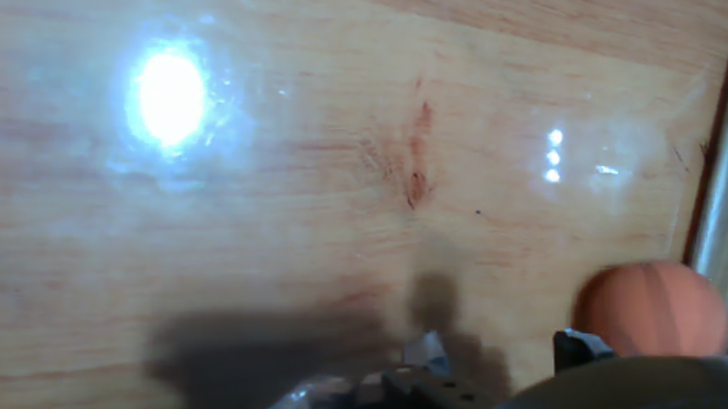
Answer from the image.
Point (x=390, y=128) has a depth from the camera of 11 inches.
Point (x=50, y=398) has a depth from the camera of 10 inches.
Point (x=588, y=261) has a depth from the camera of 13 inches.
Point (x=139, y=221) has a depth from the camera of 10 inches.
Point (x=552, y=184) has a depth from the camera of 12 inches.
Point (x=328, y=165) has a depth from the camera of 11 inches.
